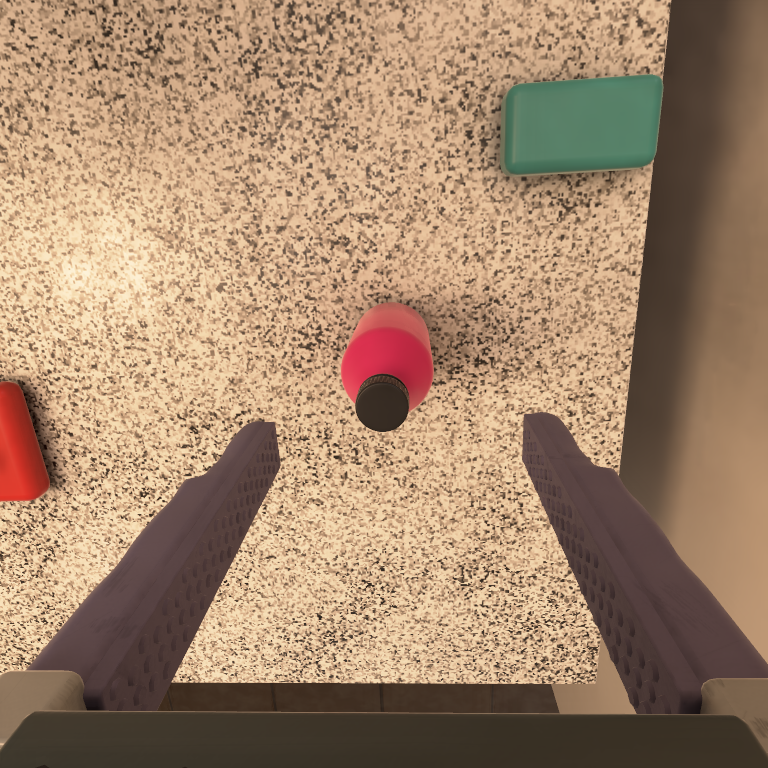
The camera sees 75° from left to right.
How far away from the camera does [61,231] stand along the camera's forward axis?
0.357m

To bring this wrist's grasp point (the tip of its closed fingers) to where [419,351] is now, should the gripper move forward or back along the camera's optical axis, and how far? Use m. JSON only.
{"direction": "forward", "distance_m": 0.110}

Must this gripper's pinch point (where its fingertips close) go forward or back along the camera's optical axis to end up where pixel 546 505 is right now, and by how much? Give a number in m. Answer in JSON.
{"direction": "back", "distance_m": 0.034}

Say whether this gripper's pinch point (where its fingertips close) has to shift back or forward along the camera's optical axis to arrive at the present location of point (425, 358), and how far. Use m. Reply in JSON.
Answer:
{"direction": "forward", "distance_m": 0.112}

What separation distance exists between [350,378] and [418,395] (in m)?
0.039

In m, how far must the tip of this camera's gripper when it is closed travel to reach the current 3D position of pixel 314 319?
0.220

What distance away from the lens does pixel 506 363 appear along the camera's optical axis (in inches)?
14.68

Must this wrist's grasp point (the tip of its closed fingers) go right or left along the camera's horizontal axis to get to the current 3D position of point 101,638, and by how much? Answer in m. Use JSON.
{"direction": "left", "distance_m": 0.050}

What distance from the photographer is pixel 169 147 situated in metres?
0.336

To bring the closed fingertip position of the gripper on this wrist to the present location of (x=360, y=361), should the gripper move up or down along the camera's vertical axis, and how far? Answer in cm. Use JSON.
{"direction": "up", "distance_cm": 3.1}

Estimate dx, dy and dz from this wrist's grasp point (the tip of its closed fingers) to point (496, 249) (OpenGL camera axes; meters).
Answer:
(0.073, 0.112, -0.180)

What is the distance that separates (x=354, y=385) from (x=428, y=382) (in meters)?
0.042

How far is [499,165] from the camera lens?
0.330 m

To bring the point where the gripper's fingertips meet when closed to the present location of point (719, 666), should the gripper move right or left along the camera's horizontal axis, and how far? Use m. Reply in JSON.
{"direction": "right", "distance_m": 0.042}

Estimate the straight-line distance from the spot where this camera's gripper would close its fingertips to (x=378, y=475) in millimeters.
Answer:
248

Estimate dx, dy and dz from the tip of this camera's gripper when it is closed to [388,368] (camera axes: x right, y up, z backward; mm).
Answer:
(-3, 27, -93)

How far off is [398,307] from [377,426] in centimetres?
12.3

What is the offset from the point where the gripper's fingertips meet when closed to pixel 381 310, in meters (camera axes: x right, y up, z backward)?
(-0.006, 0.067, -0.165)

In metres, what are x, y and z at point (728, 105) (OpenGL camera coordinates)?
(0.304, 0.246, -0.444)

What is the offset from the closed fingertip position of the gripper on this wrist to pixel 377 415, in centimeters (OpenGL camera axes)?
(-0.8, 0.4, -7.3)
